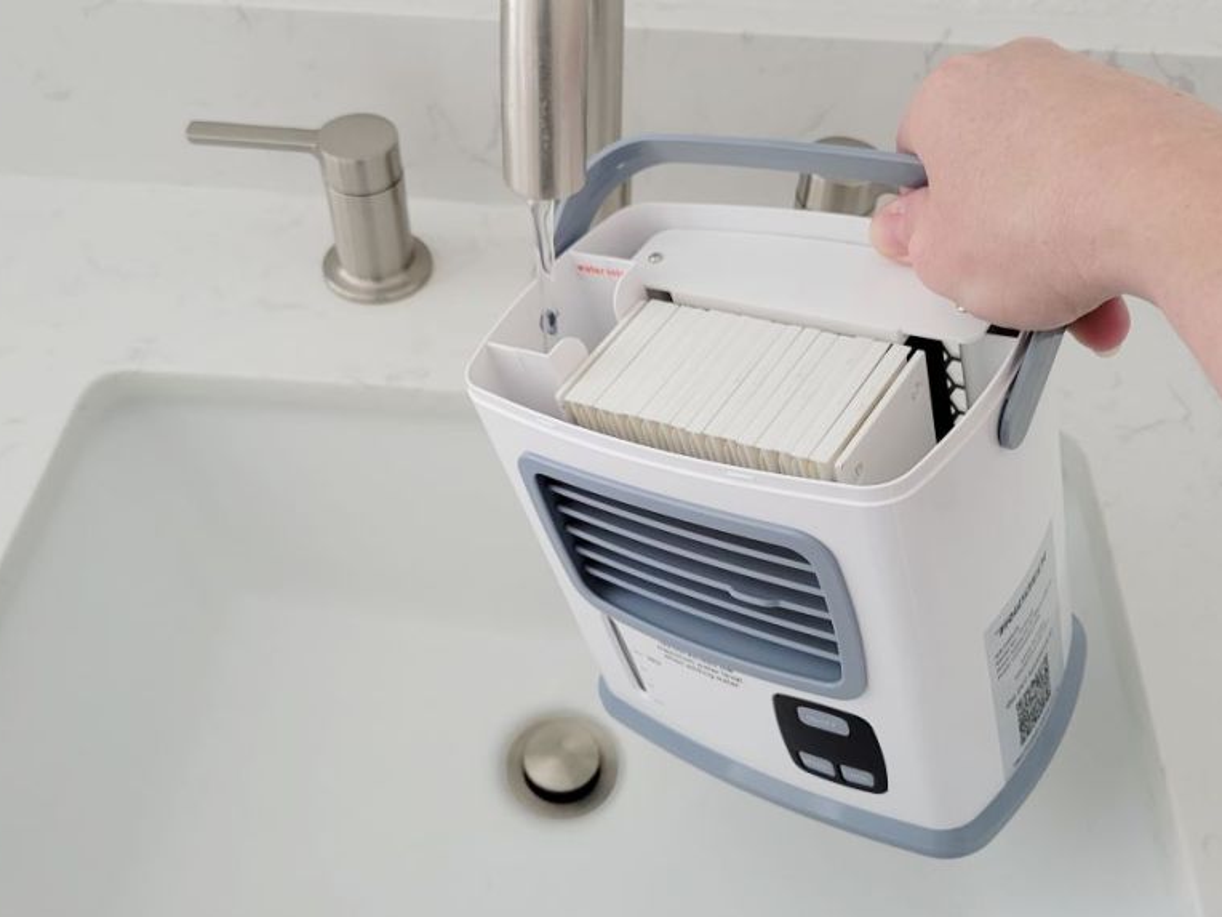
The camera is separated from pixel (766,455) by 450 mm.
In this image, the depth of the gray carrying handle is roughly 501 mm.
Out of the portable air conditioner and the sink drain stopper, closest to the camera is the portable air conditioner.
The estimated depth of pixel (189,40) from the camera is 743 mm.
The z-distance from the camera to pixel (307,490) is 771 mm.
